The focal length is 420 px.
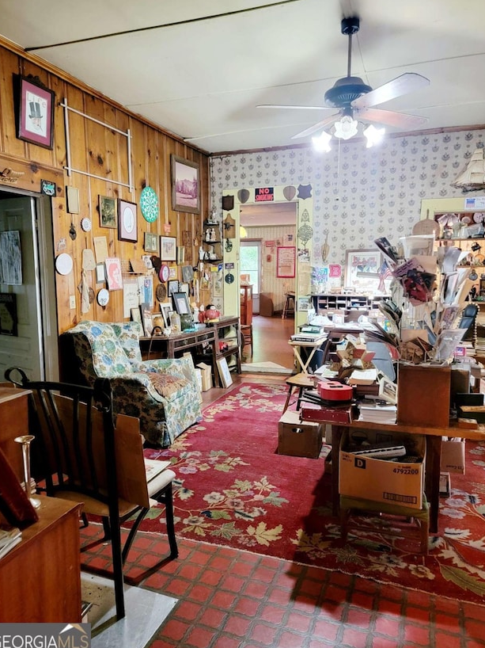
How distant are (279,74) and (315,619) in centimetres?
386

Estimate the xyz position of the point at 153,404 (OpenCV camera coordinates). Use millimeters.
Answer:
(-743, 666, 3488)

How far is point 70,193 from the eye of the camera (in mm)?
3655

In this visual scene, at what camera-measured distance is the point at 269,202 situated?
19.9 ft

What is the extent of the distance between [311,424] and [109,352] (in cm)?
183

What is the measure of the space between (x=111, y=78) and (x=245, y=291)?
5263 mm

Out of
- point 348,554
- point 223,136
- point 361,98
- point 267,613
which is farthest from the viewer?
point 223,136

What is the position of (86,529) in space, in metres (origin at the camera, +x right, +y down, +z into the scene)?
(-0.89, 1.18, 2.42)

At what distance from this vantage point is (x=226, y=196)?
6.23 meters

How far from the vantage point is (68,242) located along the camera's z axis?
3663 millimetres

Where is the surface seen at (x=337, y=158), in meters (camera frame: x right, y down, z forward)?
(1.28, -2.23, 5.63)

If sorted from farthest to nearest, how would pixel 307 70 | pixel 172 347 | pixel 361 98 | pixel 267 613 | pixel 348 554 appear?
pixel 172 347 → pixel 307 70 → pixel 361 98 → pixel 348 554 → pixel 267 613

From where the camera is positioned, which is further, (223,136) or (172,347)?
(223,136)

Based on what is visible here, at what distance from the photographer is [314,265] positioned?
19.4ft

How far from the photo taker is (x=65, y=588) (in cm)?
134

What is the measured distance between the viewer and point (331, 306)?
575cm

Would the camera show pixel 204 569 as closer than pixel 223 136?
Yes

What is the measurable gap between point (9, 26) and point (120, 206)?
174 centimetres

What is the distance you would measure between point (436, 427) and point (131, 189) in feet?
12.4

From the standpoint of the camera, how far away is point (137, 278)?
4647 millimetres

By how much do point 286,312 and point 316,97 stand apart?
8830 mm

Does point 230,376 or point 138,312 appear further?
point 230,376

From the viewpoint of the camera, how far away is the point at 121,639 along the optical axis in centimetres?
169
